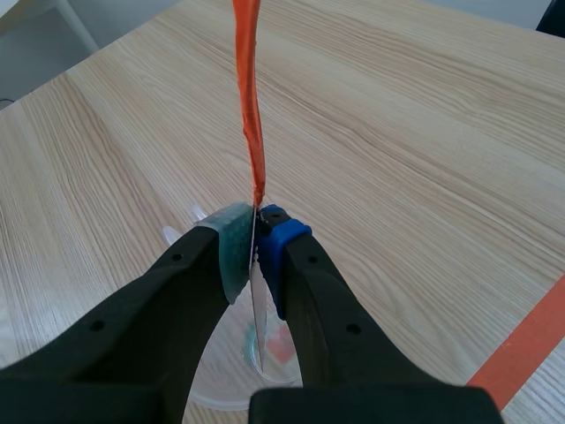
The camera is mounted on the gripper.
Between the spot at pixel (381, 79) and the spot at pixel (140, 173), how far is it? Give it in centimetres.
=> Between the spot at pixel (140, 173) and the spot at pixel (381, 79), the distance is 27.6 centimetres.
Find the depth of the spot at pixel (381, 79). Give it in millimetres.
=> The depth of the spot at pixel (381, 79) is 365 millimetres.
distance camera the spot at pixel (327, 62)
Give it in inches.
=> Along the camera's viewing axis, the spot at pixel (327, 62) is 15.9 inches out.
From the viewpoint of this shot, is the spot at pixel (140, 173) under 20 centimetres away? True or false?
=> False.
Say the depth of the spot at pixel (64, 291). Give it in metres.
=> The spot at pixel (64, 291) appears at a camera distance of 0.307 metres.
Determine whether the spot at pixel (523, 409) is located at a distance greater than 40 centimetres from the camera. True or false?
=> False.
